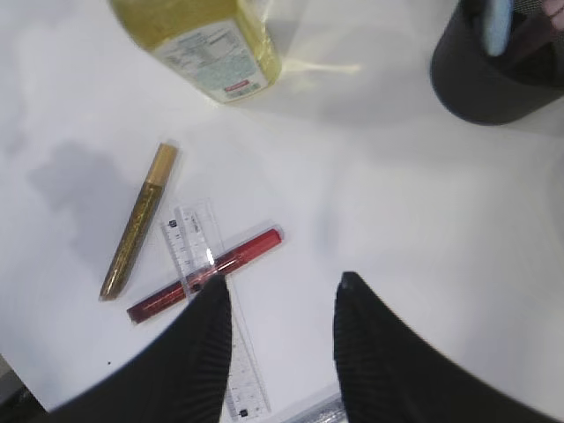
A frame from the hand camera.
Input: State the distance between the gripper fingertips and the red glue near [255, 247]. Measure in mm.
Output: about 194 millimeters
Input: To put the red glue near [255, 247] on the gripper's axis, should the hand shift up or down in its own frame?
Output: down
